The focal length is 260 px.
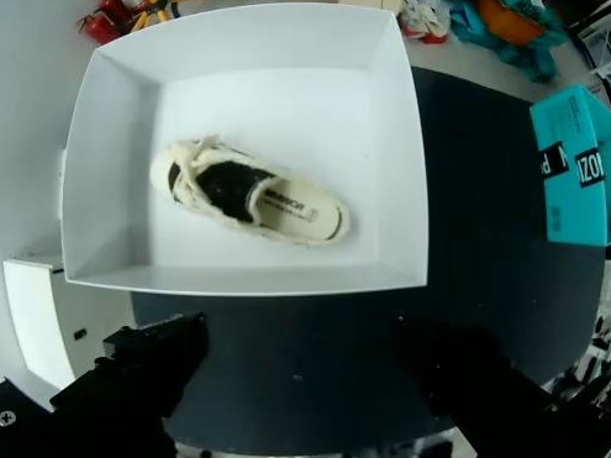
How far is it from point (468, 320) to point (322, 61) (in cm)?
46.6

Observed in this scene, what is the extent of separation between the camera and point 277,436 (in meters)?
0.349

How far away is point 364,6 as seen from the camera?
202 millimetres

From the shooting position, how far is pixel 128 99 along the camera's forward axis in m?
0.298

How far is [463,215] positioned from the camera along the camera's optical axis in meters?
0.352

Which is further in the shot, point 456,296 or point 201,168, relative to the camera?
point 456,296

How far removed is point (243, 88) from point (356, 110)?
0.547 ft

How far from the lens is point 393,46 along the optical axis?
0.734 feet

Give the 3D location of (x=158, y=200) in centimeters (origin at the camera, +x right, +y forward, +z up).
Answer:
(-21.3, 33.5, 4.1)

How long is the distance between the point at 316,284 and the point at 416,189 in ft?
0.420

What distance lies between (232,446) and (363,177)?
523 millimetres

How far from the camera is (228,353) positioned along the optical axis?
13.50 inches

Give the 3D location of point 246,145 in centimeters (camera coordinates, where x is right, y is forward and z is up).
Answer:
(-8.1, 33.7, 11.5)

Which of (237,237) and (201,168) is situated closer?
(201,168)

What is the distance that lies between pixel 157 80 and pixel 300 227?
0.329 m

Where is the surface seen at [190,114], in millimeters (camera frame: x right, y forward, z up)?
(-169, 333, 170)

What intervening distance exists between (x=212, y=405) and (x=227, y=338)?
14.3 cm

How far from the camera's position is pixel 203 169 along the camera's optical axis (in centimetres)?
27.4

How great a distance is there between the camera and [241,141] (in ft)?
1.105

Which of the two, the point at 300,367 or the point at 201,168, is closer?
the point at 201,168

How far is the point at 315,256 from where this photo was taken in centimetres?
34.4
